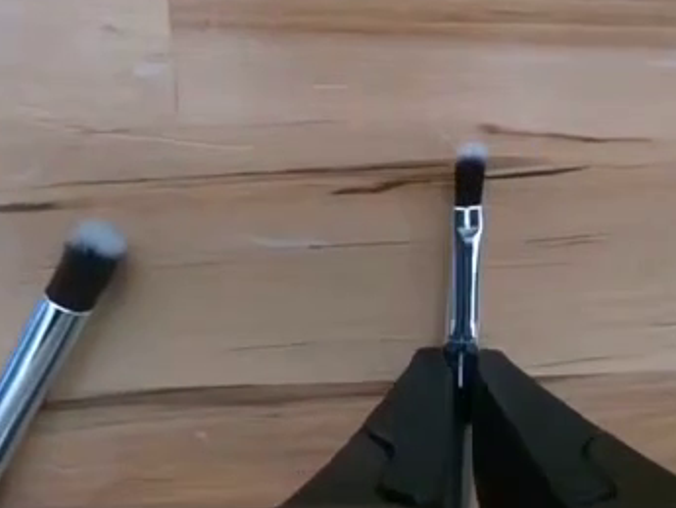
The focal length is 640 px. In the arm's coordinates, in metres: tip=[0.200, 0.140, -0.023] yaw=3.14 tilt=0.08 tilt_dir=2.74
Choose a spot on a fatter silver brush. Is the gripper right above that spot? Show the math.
Fatter silver brush: at (32, 367)
Spot straight below the gripper: (466, 372)
Gap right in the image ≈ -0.068 m
Gap up in the image ≈ 0.008 m
Image right, in the arm's axes = (cos(yaw), sin(yaw)) = (cos(3.14), sin(3.14)) = (-1.000, 0.002)
Image up, in the arm's axes = (-sin(yaw), cos(yaw)) = (-0.002, -1.000)
Move = gap right · image right + gap up · image up = -0.068 · (-1.000, 0.002) + 0.008 · (-0.002, -1.000) = (0.068, -0.008) m
Goal = tip + move = (0.200, 0.140) + (0.068, -0.008) = (0.268, 0.132) m
Length of the move = √(0.068² + (-0.008)²) = 0.068 m
Lined up (within 0.02 m)? 0.068 ≥ 0.02, so no
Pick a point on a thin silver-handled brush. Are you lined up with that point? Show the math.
Thin silver-handled brush: at (463, 252)
Spot straight below the gripper: (466, 372)
Gap right in the image ≈ -0.001 m
Gap up in the image ≈ 0.022 m
Image right, in the arm's axes = (cos(yaw), sin(yaw)) = (cos(3.14), sin(3.14)) = (-1.000, 0.002)
Image up, in the arm's axes = (-sin(yaw), cos(yaw)) = (-0.002, -1.000)
Move = gap right · image right + gap up · image up = -0.001 · (-1.000, 0.002) + 0.022 · (-0.002, -1.000) = (0.001, -0.022) m
Goal = tip + move = (0.200, 0.140) + (0.001, -0.022) = (0.201, 0.118) m
Length of the move = √(0.001² + (-0.022)²) = 0.022 m
Lined up (within 0.02 m)? 0.022 ≥ 0.02, so no
